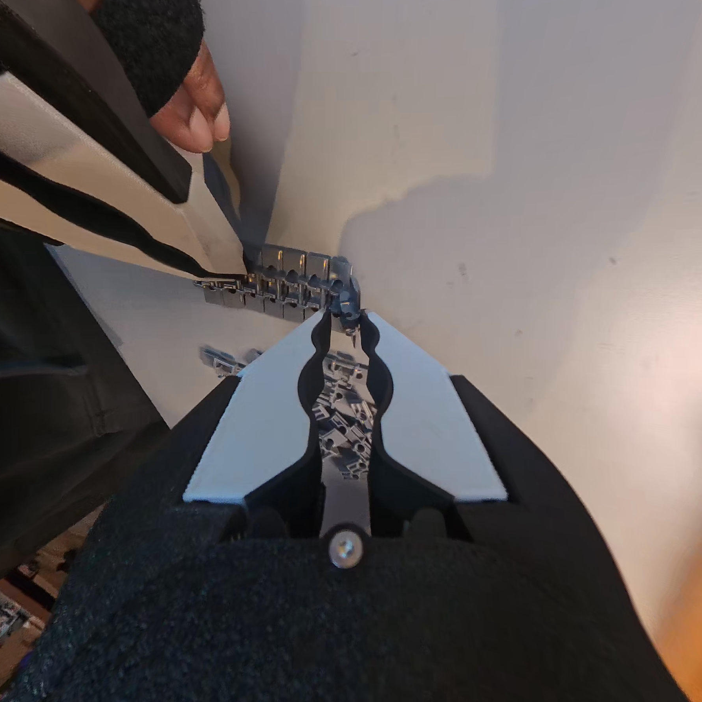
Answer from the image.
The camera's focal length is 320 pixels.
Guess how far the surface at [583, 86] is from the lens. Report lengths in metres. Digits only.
0.098
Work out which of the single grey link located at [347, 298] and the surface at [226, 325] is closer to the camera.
single grey link located at [347, 298]
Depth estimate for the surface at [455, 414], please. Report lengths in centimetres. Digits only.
8.2
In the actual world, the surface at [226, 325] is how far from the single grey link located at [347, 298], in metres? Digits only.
0.088
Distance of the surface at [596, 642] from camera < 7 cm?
Yes.
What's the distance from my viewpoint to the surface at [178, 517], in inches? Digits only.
2.4
